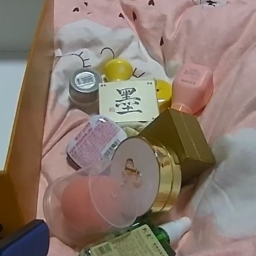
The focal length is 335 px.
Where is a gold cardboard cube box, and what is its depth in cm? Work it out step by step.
Position in the image: (184, 141)
Opposite edges: (157, 116), (207, 169)
Span in pixels = sqrt((207 - 157)^2 + (169 - 116)^2) = 73 px
Actual span ≈ 7.0 cm
Depth = focal length * actual span / span in pixels = 335 * 7.0 / 73 = 32.1 cm
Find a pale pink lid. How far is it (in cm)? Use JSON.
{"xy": [151, 179], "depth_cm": 27.9}
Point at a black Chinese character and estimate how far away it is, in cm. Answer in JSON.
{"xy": [129, 108], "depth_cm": 36.6}
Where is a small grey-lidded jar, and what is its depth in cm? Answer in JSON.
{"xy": [84, 86], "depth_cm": 38.8}
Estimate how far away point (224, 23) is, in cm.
43.4
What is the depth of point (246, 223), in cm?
25.3
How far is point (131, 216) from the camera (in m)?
0.273
